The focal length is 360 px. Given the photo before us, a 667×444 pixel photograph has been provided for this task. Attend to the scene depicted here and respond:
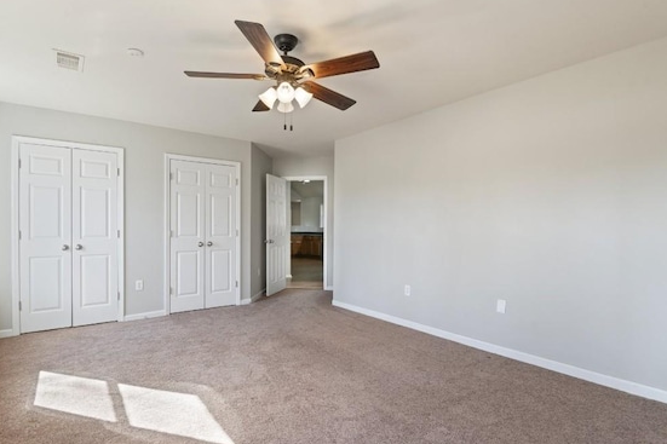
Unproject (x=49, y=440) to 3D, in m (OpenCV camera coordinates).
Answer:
(-1.58, 1.21, 1.90)

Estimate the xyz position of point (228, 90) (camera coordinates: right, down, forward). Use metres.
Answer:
(-0.97, -1.21, 3.31)

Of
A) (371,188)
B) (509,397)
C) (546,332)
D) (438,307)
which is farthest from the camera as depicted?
(371,188)

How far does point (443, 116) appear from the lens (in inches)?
151

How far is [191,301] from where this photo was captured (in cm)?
478

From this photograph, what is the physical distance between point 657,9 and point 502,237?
1.83 metres

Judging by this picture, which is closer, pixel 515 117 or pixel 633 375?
pixel 633 375

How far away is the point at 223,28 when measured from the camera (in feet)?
7.54

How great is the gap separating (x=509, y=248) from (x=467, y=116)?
1.36m

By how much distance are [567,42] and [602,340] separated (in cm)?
217

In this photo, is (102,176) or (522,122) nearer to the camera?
(522,122)

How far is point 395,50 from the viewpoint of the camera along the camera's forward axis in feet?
8.49

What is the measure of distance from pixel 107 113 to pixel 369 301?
3853 millimetres

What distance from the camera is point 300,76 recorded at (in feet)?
7.79

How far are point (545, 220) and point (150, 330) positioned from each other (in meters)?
4.09

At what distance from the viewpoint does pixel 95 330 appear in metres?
3.85

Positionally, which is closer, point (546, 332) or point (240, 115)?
point (546, 332)

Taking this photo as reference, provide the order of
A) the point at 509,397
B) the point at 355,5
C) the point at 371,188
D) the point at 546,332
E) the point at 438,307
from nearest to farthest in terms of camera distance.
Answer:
the point at 355,5 → the point at 509,397 → the point at 546,332 → the point at 438,307 → the point at 371,188

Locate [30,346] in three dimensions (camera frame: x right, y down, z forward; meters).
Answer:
(-2.92, 1.20, 3.33)

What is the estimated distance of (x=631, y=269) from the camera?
2589 mm

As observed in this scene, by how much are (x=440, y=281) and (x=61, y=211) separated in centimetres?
425

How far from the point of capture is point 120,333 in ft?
12.4

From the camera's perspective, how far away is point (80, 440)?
191 cm
